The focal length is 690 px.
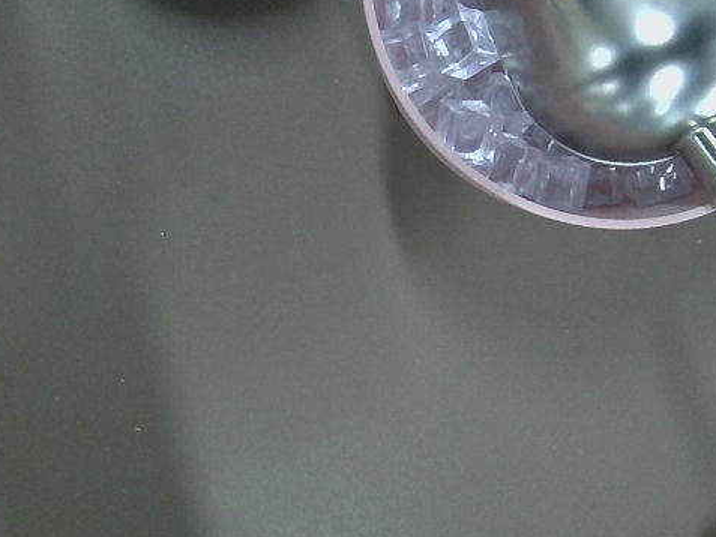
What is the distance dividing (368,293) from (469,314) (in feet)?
0.172

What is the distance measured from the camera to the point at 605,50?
10.75 inches

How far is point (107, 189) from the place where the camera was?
0.341 metres

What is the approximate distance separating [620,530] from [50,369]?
299mm

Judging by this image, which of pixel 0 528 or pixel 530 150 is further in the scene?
pixel 0 528

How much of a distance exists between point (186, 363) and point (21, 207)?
11.1 cm

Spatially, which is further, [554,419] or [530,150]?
[554,419]

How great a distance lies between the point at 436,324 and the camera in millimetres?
353

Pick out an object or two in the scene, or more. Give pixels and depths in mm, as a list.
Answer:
- spoon [581, 41]: 278 mm

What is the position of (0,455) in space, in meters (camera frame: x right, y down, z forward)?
(-0.174, 0.091, 0.335)

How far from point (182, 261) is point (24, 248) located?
0.252 ft

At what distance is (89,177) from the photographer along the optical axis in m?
0.340

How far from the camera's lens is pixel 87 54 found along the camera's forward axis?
341 millimetres

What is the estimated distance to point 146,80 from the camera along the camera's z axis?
0.343 meters

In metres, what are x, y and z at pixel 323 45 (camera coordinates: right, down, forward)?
(-0.018, -0.113, 0.351)

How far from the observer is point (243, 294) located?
1.134ft

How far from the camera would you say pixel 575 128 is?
0.285 m

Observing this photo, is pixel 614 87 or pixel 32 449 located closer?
pixel 614 87
